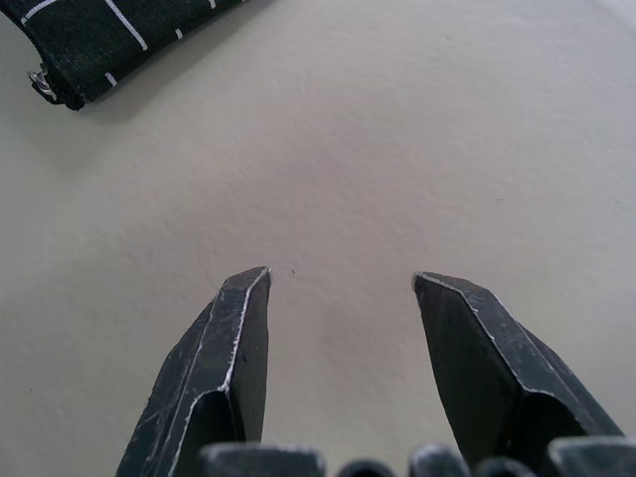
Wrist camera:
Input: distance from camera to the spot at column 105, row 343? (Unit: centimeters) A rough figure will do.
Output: 14 cm
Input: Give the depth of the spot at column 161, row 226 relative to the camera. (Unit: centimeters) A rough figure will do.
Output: 15 cm
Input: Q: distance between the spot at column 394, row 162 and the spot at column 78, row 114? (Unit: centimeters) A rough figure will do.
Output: 14 cm
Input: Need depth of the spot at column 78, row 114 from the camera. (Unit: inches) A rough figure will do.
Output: 7 in
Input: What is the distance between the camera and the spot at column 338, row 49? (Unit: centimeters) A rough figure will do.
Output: 18 cm
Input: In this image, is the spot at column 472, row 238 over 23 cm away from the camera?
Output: no
